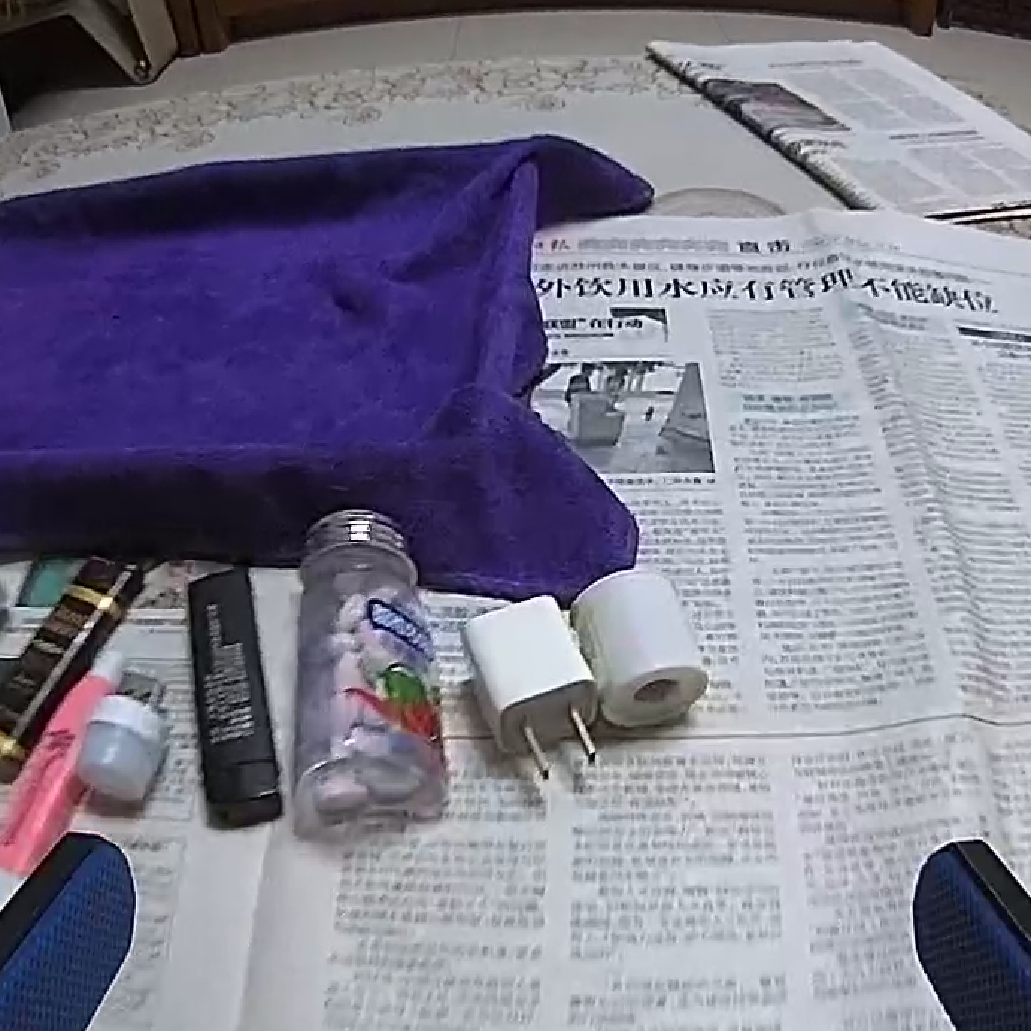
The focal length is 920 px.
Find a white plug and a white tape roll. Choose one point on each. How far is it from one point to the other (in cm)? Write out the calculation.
White plug: at (530, 676), depth ≈ 22.6 cm
White tape roll: at (640, 645), depth ≈ 22.9 cm
Difference in the image plane ≈ 2.9 cm
Depth difference = 22.9 - 22.6 = 0.3 cm
Straight-line distance = √(difference in the image plane² + depth difference²) = √(2.9² + 0.3²) = 2.9 cm
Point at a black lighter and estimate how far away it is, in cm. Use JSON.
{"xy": [234, 693], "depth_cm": 24.1}
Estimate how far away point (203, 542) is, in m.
0.28
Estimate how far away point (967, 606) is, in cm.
25.7
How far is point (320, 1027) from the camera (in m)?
0.20
